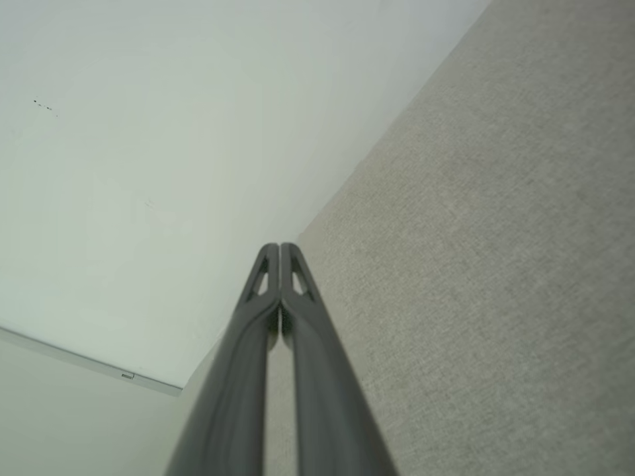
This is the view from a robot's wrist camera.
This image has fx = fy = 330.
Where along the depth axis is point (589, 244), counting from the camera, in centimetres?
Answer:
Roughly 16.7 cm.
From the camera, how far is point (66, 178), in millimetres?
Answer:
Roughly 613 mm.
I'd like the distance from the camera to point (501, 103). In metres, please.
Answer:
Roughly 0.259 m.
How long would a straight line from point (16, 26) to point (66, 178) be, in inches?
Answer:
Roughly 11.0 in.
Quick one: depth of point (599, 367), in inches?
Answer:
Roughly 5.7 in.
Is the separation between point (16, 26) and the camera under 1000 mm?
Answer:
Yes.
